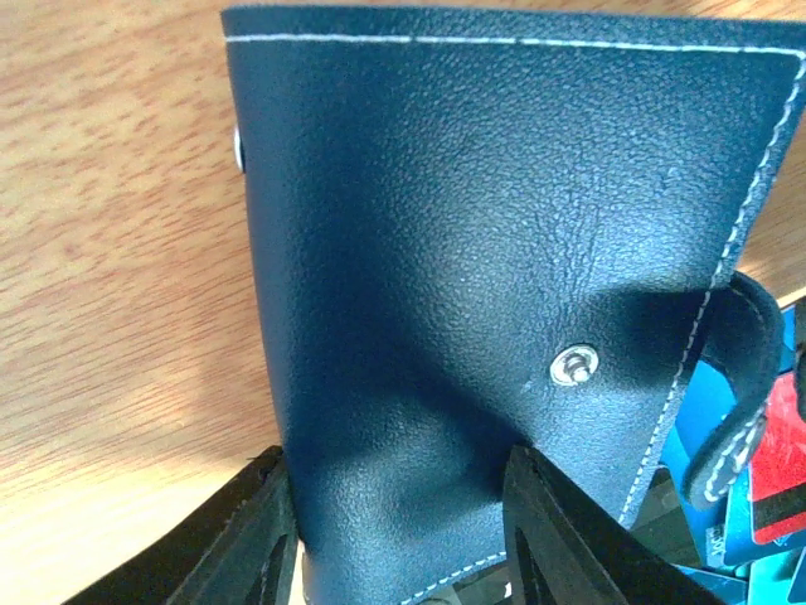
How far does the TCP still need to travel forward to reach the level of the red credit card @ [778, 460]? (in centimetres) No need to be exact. Looks like 3 centimetres.
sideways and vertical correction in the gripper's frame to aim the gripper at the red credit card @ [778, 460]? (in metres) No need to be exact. Move the gripper 0.10 metres to the right and 0.02 metres down.
